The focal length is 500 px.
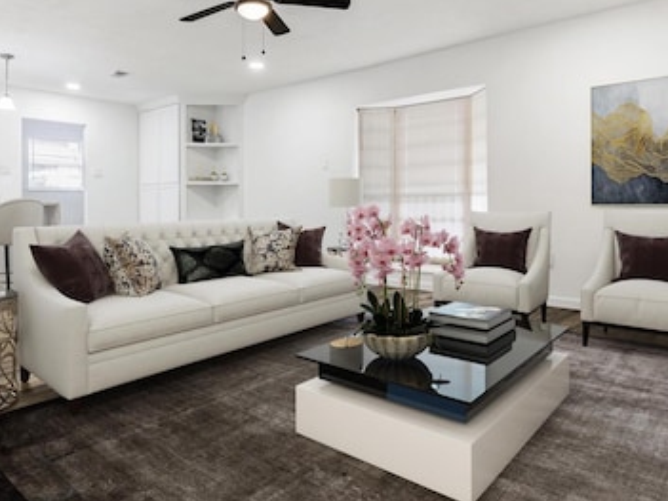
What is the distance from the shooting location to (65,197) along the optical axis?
298 inches

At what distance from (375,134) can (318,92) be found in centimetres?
101

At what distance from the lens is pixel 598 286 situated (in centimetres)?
363

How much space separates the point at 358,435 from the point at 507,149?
3742mm

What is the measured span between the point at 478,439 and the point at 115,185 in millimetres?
7686

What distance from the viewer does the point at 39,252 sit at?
261 cm

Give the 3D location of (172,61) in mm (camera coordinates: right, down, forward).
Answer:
(-1927, -2249, 5678)

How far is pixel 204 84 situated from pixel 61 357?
5.30 m

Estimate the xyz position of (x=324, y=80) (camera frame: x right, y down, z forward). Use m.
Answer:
(-0.13, -2.27, 6.46)

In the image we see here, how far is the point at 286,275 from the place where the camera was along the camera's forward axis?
3.76 metres

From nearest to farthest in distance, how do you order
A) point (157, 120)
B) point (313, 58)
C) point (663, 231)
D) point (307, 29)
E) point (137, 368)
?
1. point (137, 368)
2. point (663, 231)
3. point (307, 29)
4. point (313, 58)
5. point (157, 120)

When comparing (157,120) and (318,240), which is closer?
(318,240)

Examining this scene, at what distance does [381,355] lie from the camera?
2.17m

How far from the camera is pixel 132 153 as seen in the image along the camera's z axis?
815cm

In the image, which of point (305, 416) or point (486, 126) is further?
point (486, 126)

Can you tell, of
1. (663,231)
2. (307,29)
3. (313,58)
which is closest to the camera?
(663,231)

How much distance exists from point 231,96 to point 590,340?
593 centimetres

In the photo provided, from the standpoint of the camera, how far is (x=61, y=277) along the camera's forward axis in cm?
263

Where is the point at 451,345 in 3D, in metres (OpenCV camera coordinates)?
(0.53, 0.42, 2.33)

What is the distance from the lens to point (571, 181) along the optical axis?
4.57m

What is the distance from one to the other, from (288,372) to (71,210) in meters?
6.22

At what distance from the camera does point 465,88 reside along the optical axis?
5.24 meters

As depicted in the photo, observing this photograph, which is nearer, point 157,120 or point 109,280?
point 109,280
